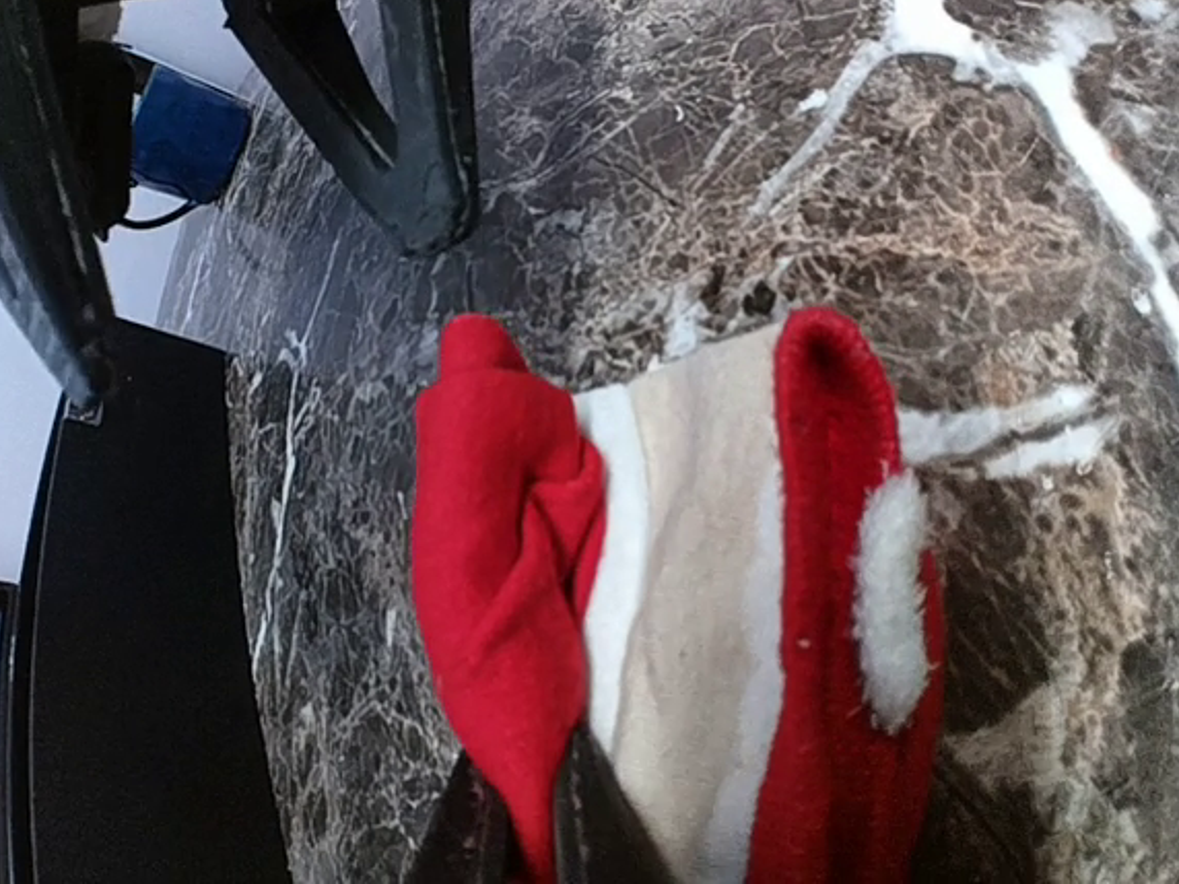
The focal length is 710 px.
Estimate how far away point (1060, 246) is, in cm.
6.8
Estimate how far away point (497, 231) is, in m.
0.167
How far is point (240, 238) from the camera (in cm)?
38.7
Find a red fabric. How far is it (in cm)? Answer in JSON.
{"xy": [512, 481], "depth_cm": 9.3}
